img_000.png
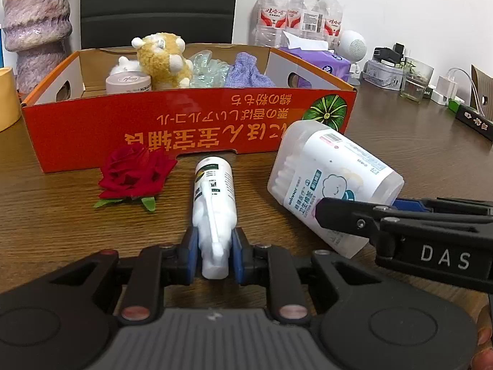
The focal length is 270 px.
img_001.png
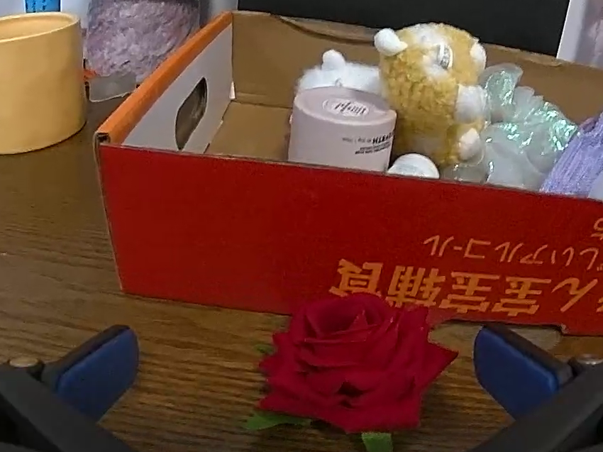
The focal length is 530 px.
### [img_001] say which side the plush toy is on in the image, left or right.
right

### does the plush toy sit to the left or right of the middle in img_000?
left

